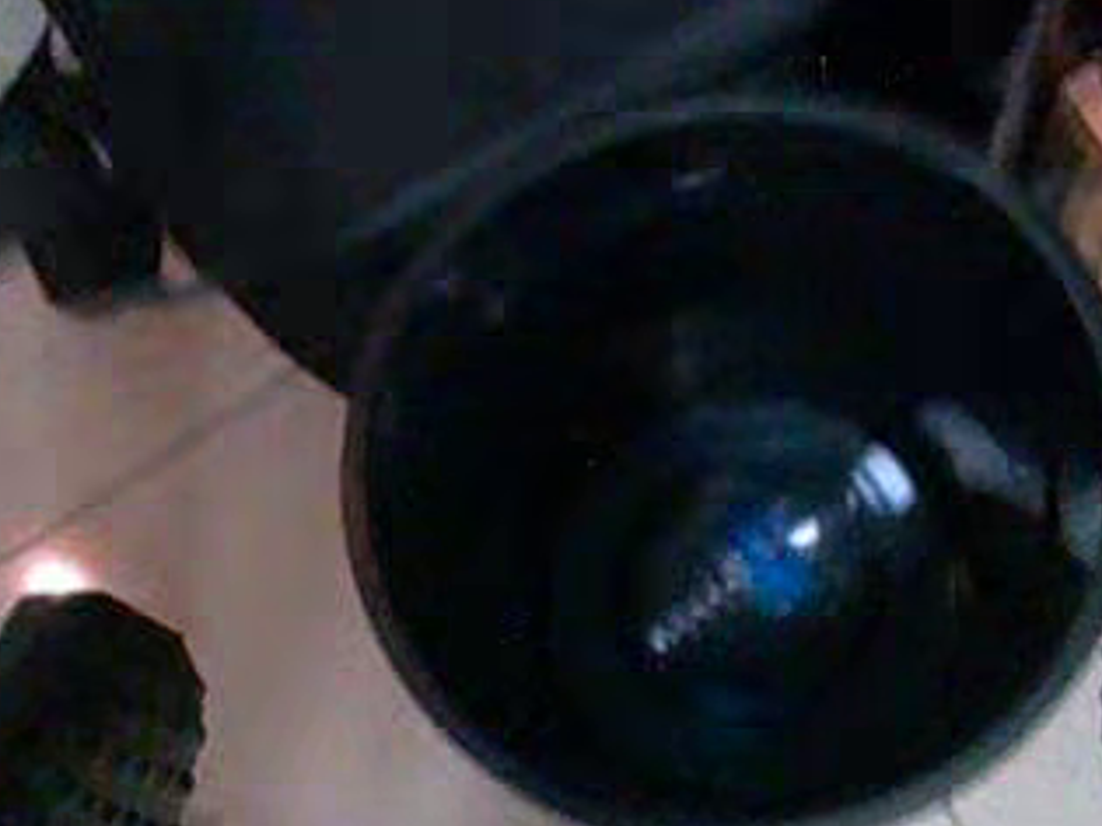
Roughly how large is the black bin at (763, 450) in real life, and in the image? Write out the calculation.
True size: about 23.0 cm
Endpoints: (467, 747), (1016, 197)
Apparent size = sqrt((1016 - 467)^2 + (747 - 197)^2) = 777 px
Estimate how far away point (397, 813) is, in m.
0.657
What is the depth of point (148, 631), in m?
0.094
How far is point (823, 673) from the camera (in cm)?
60.9
